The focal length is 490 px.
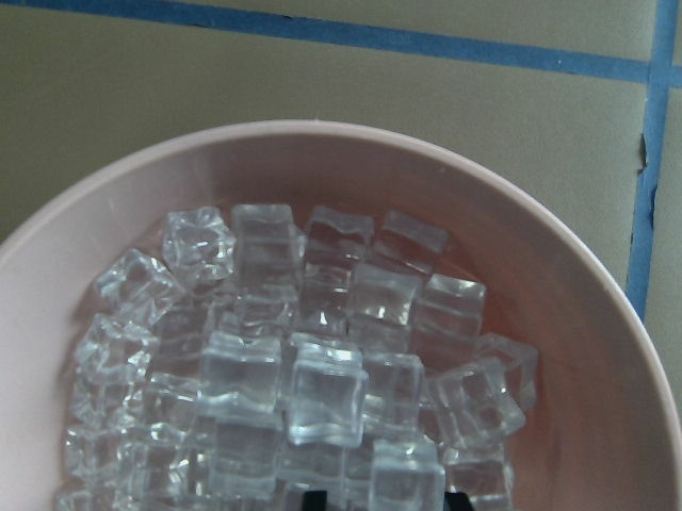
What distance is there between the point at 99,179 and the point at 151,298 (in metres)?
0.054

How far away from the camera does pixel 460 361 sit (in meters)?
0.172

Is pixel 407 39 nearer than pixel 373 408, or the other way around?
pixel 373 408

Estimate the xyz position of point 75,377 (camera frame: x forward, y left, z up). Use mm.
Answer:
(169, 92, -42)

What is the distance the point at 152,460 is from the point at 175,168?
10.3 cm

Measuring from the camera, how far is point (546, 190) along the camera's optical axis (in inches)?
8.82

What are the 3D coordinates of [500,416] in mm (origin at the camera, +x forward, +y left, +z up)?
(165, -53, -55)

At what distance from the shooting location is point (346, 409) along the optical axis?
162 mm

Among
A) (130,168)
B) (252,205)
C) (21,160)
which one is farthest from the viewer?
(21,160)

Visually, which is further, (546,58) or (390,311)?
(546,58)

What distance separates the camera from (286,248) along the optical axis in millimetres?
166

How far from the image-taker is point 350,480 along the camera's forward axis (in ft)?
0.537

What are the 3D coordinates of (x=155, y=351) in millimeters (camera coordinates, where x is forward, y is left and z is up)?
(169, 64, -34)

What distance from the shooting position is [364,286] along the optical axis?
16.7 centimetres

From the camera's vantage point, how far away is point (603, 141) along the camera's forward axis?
0.225m

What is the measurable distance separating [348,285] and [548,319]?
6.5 centimetres

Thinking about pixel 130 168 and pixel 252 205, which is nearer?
pixel 130 168

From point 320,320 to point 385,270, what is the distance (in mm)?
28

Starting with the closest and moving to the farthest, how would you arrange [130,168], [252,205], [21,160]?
[130,168] < [252,205] < [21,160]

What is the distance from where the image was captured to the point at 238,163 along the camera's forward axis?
0.136 m

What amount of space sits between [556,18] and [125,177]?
0.203 m

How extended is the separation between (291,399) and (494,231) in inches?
3.33

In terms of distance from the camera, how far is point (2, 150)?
21.8 centimetres
